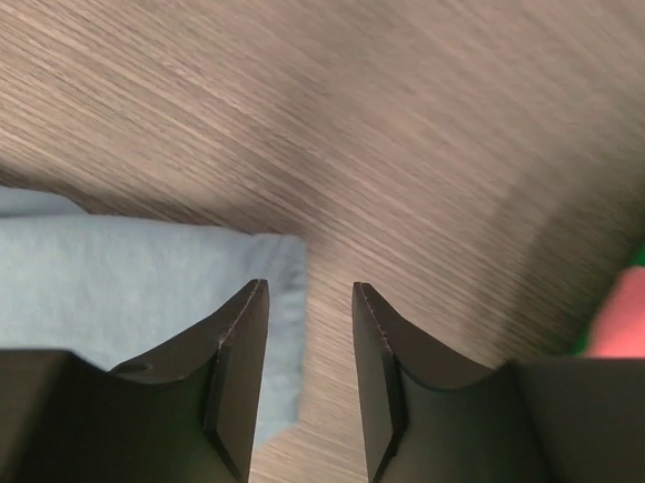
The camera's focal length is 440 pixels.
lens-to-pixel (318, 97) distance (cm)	18.3
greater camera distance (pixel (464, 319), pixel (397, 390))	pixel (464, 319)
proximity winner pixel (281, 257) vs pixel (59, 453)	pixel (59, 453)
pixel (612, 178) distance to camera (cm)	21.7
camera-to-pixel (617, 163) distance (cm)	21.5
